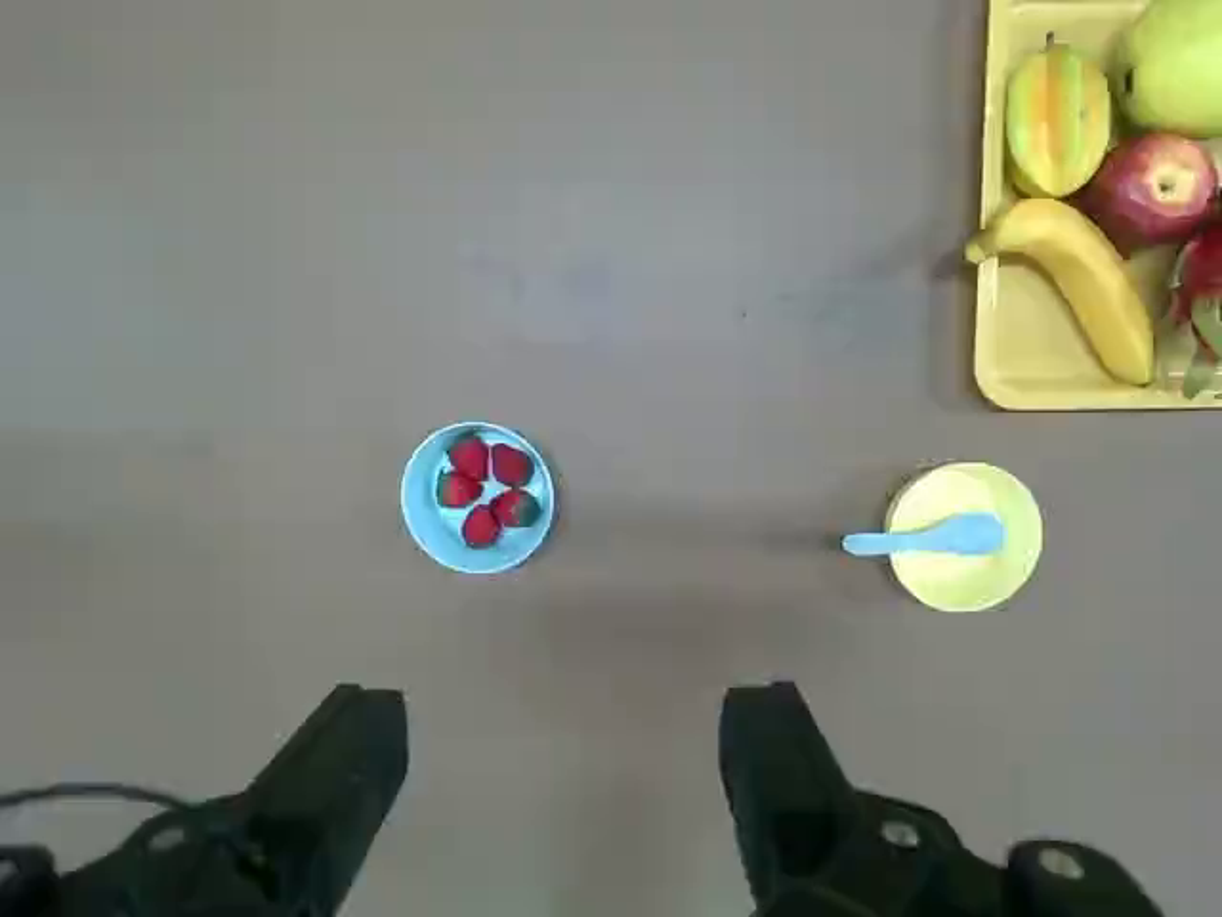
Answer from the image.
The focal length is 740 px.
1. Does the part of the rectangular yellow tray at (1037, 363) fall inside the left half of the frame?
No
2. If the robot turned its wrist camera as little as possible so that the rectangular yellow tray at (1037, 363) just slipped out of view, would it turn left or right?
Left
3. To centre the yellow bowl at (944, 581), which direction would be productive to pan, right or left?
Right
